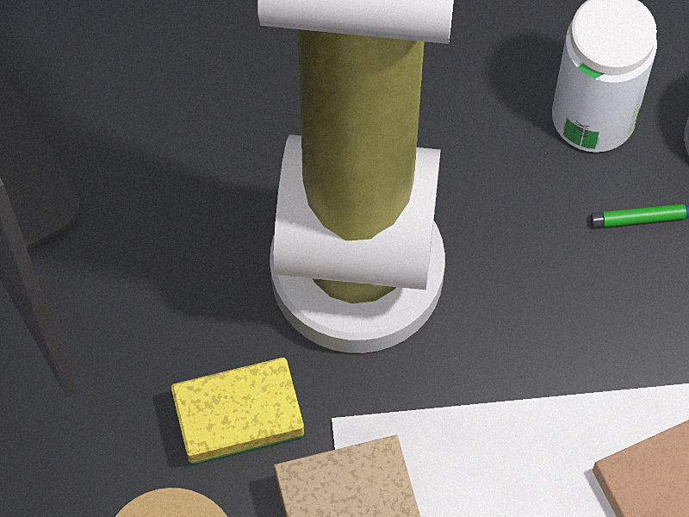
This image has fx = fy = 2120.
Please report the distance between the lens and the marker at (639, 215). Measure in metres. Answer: 1.59
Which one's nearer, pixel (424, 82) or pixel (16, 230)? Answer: pixel (16, 230)
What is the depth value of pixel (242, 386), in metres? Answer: 1.52
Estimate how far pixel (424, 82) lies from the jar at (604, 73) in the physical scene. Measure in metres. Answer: 0.18
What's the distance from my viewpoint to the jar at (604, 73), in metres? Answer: 1.51
